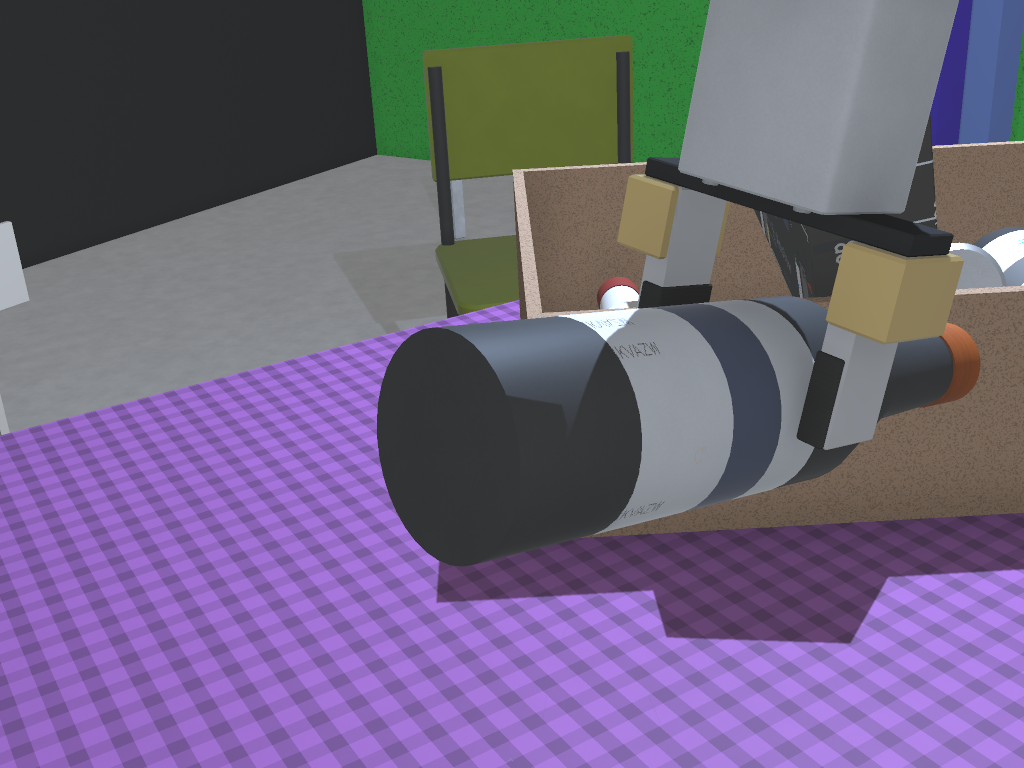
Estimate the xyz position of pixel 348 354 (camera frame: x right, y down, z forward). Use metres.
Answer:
(-0.117, -0.021, 0.842)

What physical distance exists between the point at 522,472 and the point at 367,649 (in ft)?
0.902

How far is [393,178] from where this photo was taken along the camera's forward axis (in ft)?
16.233

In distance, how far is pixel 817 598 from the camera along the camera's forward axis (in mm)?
536

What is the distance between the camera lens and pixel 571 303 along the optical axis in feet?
2.806

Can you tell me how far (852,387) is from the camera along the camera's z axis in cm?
32.6

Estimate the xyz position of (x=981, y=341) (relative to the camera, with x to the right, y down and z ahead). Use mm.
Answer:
(223, -20, 557)

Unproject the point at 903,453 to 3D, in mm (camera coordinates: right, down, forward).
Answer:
(194, 34, 580)

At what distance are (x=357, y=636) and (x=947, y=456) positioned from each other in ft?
0.987

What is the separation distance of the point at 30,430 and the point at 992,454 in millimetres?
572

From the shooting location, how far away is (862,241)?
1.033ft

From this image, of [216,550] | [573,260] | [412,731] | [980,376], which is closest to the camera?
[412,731]

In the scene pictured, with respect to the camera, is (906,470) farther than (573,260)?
No

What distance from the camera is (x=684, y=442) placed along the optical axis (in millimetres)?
305

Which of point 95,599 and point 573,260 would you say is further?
point 573,260

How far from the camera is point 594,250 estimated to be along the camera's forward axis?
33.05 inches

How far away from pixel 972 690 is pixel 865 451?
0.140 m

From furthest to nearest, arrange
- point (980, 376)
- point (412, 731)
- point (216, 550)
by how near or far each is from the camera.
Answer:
point (216, 550), point (980, 376), point (412, 731)

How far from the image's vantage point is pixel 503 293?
2132 mm

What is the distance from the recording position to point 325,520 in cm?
62.5

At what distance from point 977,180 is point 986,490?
320 mm
